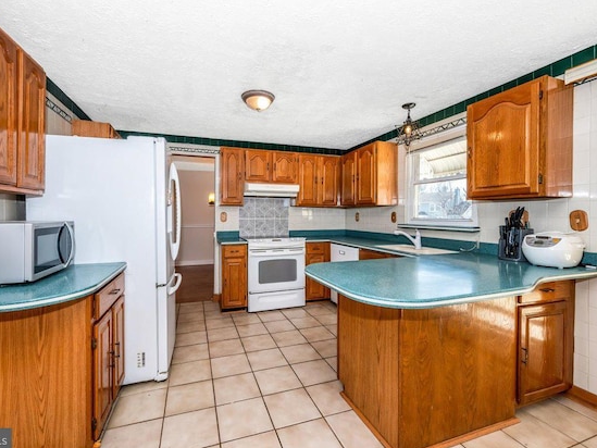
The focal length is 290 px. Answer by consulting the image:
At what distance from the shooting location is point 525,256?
7.03ft

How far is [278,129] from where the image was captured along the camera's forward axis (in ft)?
11.9

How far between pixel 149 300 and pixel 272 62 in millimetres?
1931

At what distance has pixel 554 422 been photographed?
1842mm

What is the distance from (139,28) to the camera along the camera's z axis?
5.27 ft

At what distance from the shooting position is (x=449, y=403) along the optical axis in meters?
1.60

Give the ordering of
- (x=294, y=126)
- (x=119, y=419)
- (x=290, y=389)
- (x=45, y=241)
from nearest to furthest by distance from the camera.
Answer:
(x=45, y=241), (x=119, y=419), (x=290, y=389), (x=294, y=126)

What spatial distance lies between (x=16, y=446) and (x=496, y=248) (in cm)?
339

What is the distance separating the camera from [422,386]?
4.98 feet

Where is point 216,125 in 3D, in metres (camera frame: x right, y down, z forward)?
(-0.99, -1.18, 3.40)

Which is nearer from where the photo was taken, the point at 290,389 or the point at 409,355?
the point at 409,355

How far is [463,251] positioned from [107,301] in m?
2.93

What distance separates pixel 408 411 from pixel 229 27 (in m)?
2.29

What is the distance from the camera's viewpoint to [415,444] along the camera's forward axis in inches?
60.3

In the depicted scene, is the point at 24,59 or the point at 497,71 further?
the point at 497,71

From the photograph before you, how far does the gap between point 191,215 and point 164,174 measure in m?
5.14

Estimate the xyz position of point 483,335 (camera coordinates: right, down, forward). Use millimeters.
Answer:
(1036, 628, 1684)

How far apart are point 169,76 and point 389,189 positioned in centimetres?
276

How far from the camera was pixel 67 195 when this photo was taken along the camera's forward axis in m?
1.86

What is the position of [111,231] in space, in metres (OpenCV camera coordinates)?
(-1.32, 0.05, 1.96)

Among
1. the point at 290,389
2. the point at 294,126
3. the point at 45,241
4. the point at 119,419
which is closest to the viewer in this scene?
the point at 45,241

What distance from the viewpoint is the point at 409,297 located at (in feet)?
4.12

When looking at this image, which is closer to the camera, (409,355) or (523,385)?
(409,355)
